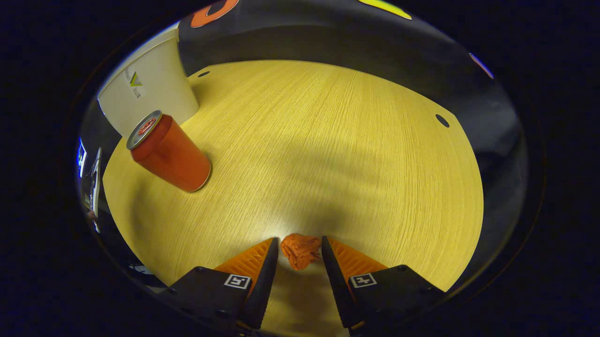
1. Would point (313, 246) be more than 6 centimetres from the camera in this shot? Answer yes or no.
yes
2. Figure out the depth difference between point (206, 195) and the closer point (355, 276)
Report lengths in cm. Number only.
9.7
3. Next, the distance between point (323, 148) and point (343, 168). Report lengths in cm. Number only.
4.2
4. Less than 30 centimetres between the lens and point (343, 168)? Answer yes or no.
yes
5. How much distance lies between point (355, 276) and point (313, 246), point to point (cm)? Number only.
6.6
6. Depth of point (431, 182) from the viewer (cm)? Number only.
17.6
